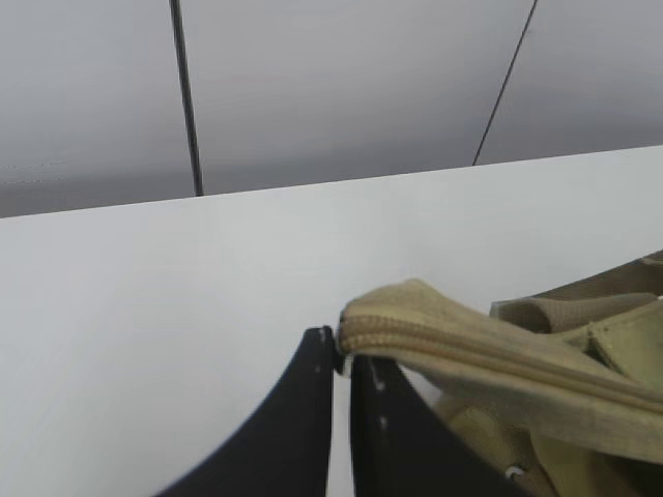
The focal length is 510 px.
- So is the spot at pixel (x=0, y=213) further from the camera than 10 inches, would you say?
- Yes.
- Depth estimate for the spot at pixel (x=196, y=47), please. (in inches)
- About 18.2 inches from the camera.
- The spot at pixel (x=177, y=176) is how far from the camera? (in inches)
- Roughly 21.8 inches.
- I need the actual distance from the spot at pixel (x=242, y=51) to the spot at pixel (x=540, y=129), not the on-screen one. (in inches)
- Close to 15.8 inches.
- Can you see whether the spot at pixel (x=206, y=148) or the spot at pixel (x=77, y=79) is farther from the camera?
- The spot at pixel (x=206, y=148) is more distant.
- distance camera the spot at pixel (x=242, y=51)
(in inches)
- It's 18.8 inches away.
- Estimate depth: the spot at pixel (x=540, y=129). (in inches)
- Roughly 26.1 inches.
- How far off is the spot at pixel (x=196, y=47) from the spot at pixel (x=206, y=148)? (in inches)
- Close to 4.5 inches.
